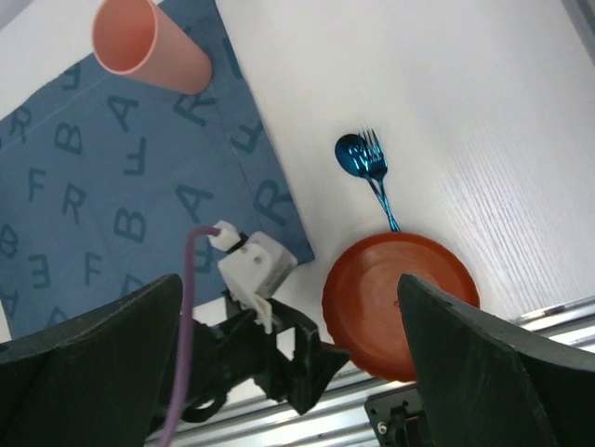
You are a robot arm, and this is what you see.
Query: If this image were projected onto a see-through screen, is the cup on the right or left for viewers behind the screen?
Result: right
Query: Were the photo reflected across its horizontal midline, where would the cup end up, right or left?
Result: left
